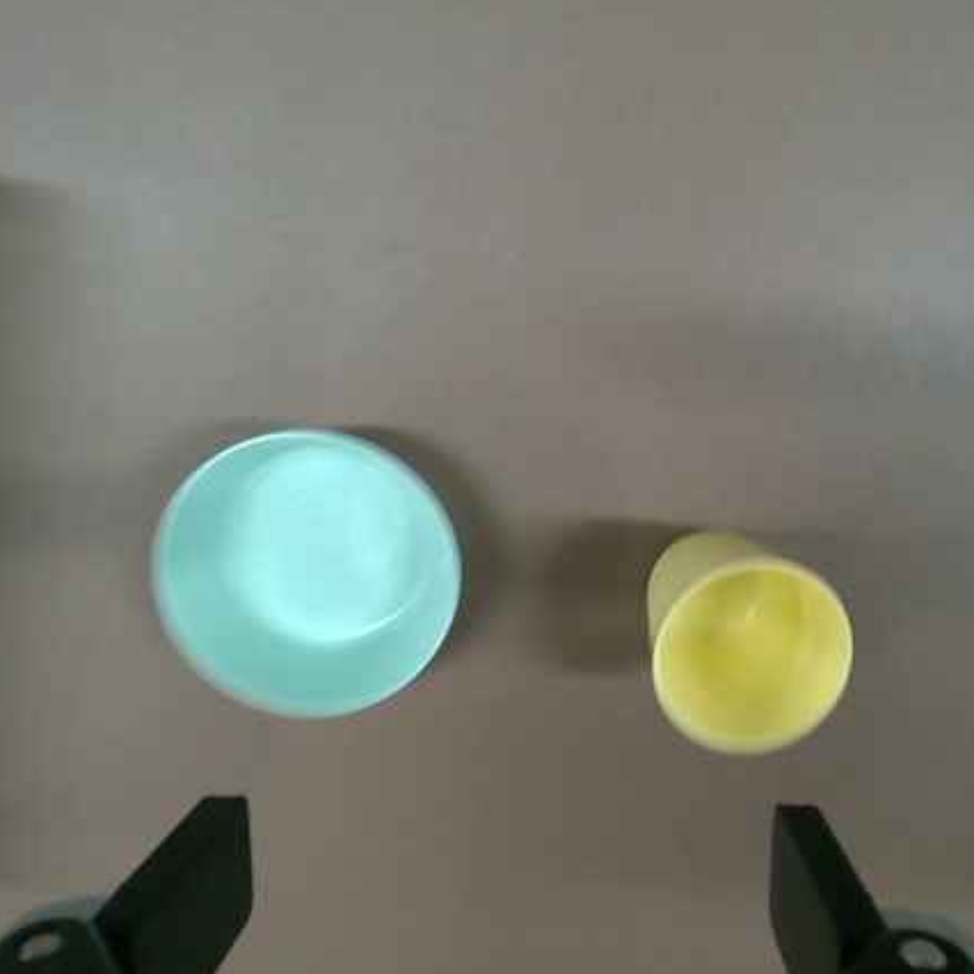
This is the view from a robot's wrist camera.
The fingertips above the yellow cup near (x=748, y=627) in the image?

no

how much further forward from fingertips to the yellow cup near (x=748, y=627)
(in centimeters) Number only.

24.6

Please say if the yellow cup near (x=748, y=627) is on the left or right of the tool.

right

